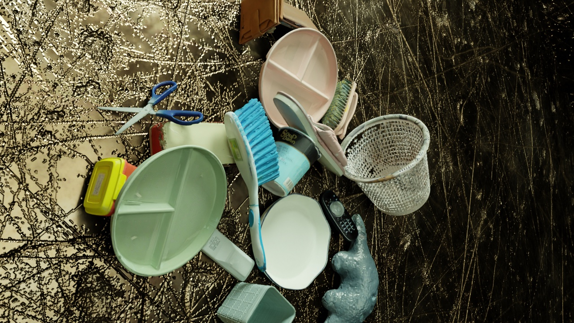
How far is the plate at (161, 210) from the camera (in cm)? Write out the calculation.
Edge pixels: (168, 148), (168, 272)
Real size across the line of sight ≈ 20.6 cm
Size in pixels = 272 - 148 = 124 px
Focal length ≈ 410 px
Distance = focal length × real size / size in pixels = 410 × 20.6 / 124 = 68.1 cm
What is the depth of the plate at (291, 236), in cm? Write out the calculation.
Edge pixels: (295, 193), (295, 289)
Real size across the line of sight ≈ 20.9 cm
Size in pixels = 289 - 193 = 96 px
Distance = focal length × real size / size in pixels = 410 × 20.9 / 96 = 89.3 cm
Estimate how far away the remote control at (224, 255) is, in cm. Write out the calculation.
Edge pixels: (208, 240), (250, 273)
Real size across the line of sight ≈ 10.4 cm
Size in pixels = √((250 - 208)² + (273 - 240)²) = 53 px
Distance = focal length × real size / size in pixels = 410 × 10.4 / 53 = 80.5 cm
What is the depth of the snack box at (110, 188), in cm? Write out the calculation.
Edge pixels: (120, 158), (91, 214)
Real size across the line of sight ≈ 10.1 cm
Size in pixels = √((120 - 91)² + (214 - 158)²) = 63 px
Distance = focal length × real size / size in pixels = 410 × 10.1 / 63 = 65.7 cm
